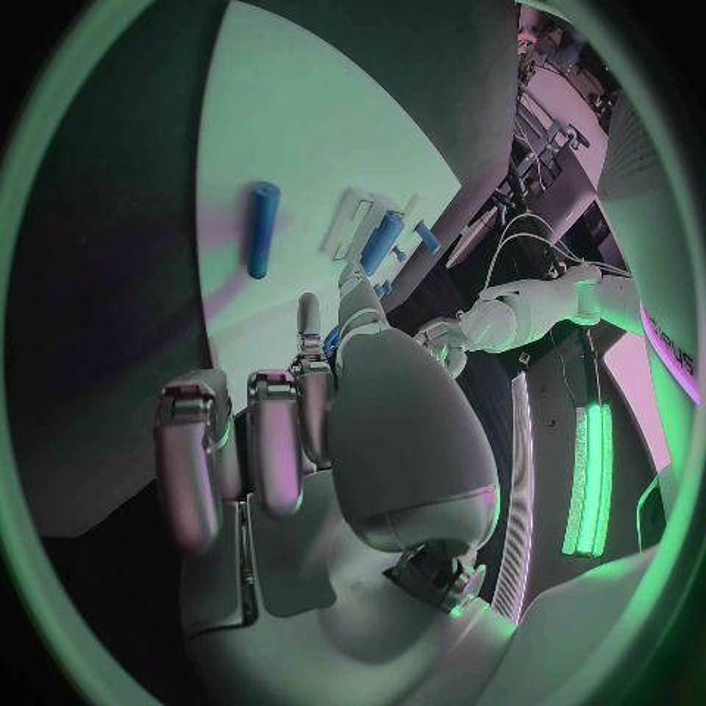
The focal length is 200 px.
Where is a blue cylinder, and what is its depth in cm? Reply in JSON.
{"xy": [265, 194], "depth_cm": 8.1}
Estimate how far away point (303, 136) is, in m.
0.081
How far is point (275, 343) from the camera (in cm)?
24.2
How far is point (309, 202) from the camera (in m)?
0.120
